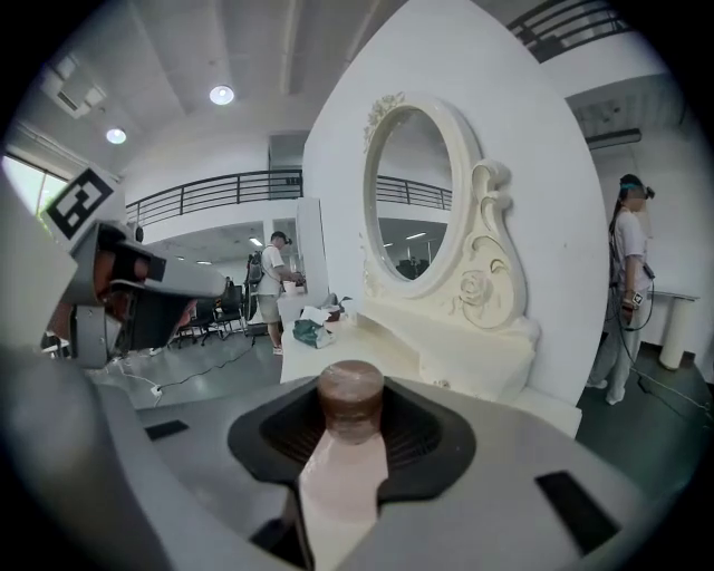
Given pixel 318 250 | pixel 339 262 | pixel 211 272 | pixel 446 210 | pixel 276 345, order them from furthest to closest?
pixel 276 345, pixel 318 250, pixel 339 262, pixel 446 210, pixel 211 272

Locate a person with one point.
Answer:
(628, 279)

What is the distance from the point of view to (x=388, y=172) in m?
0.549

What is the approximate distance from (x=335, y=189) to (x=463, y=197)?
1149mm

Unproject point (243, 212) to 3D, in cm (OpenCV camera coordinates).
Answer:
(-244.2, -165.2, 300.6)

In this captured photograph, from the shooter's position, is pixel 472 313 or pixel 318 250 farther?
pixel 318 250

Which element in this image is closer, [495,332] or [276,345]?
[495,332]

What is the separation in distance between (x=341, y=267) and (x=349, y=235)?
314 millimetres

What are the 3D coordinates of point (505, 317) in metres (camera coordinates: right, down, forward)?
(0.253, 0.047, 0.232)

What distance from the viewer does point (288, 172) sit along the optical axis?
127.31 inches

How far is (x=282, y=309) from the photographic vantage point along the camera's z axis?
176.0cm

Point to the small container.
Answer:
[345, 467]

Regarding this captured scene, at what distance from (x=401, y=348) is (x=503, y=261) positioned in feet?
1.085

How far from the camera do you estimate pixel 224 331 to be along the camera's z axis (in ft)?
9.249

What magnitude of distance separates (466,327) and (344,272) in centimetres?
100.5

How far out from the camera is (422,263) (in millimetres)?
464

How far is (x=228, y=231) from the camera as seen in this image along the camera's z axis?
311.6 cm

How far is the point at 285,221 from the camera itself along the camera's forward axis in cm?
337.1

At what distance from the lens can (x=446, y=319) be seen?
14.63 inches
